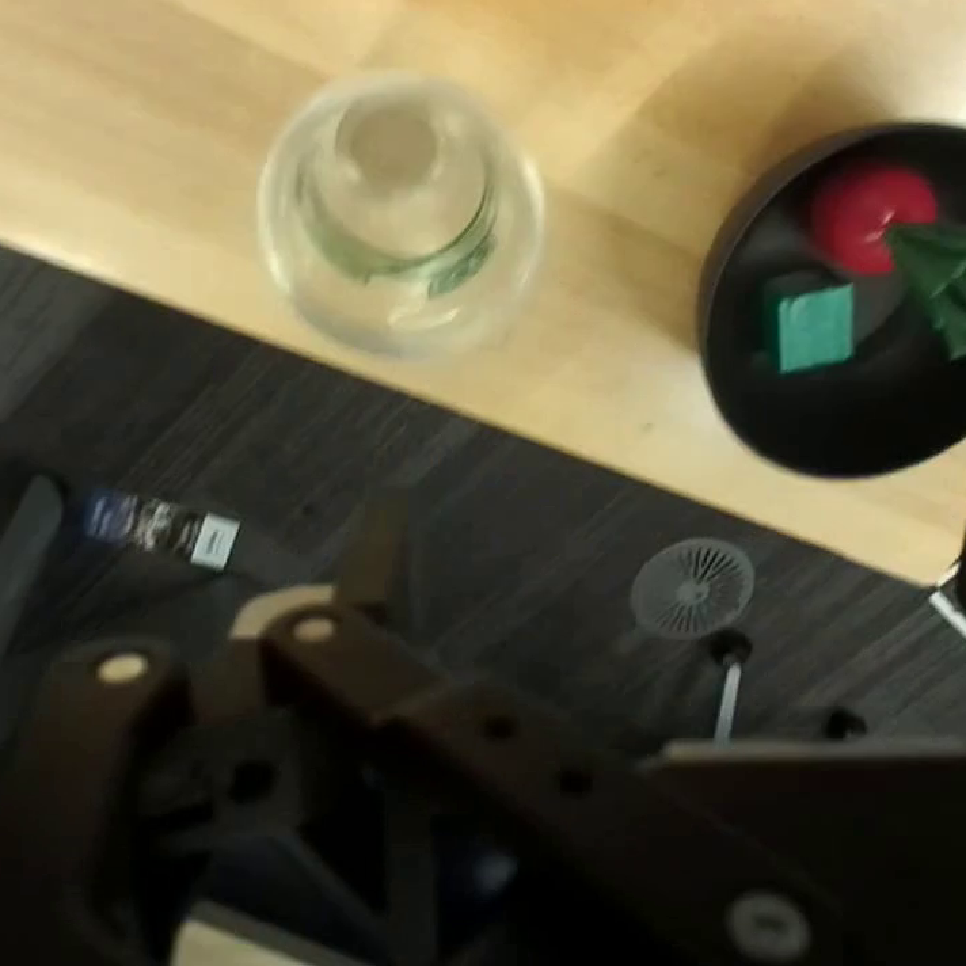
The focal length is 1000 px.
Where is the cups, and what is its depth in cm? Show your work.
Location: (403, 215)
Endpoints: (300, 115), (496, 327)
Size in the image = √((496 − 300)² + (327 − 115)²) = 289 px
True size ≈ 12.7 cm
Distance from the camera = focal length × true size ÷ size in the image = 1000 × 12.7 ÷ 289 = 43.9 cm
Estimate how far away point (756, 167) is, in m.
0.457
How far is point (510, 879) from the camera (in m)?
0.082
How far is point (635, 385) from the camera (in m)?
0.502
